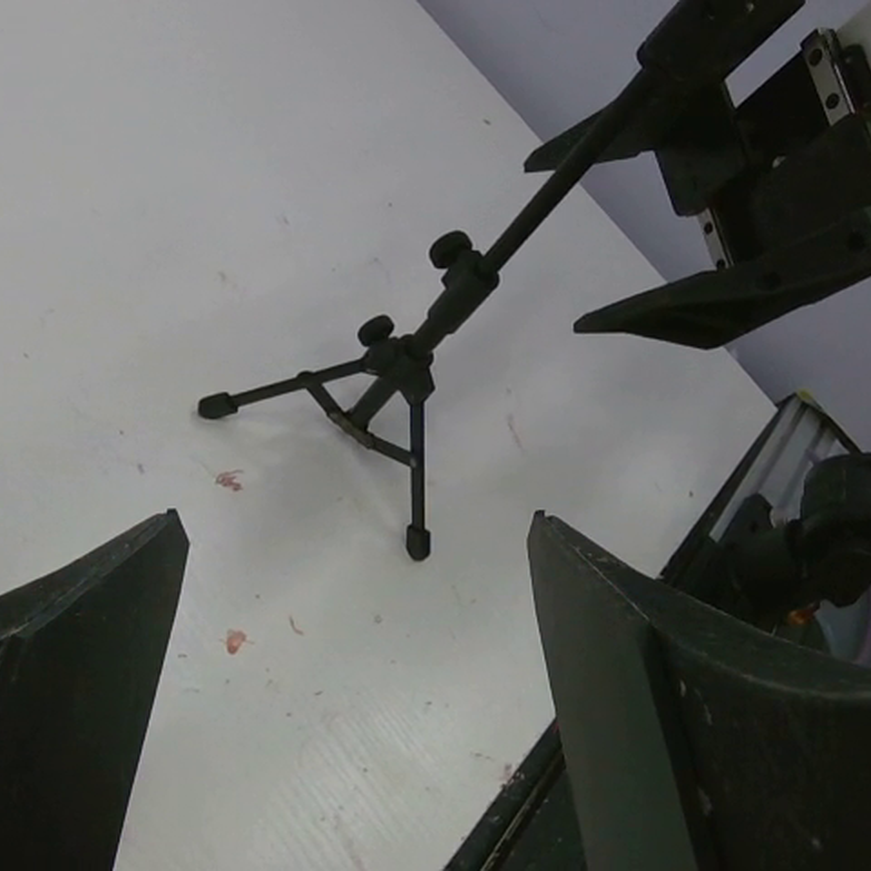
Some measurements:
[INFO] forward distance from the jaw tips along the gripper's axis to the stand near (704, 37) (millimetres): 178
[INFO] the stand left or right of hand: right
